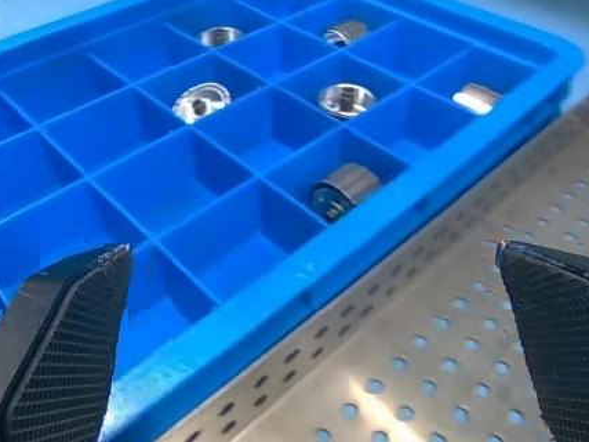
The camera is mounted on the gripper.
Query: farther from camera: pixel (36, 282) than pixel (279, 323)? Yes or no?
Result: no
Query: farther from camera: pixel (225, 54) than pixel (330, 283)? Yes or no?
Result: yes
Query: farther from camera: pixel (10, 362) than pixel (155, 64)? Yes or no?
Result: no
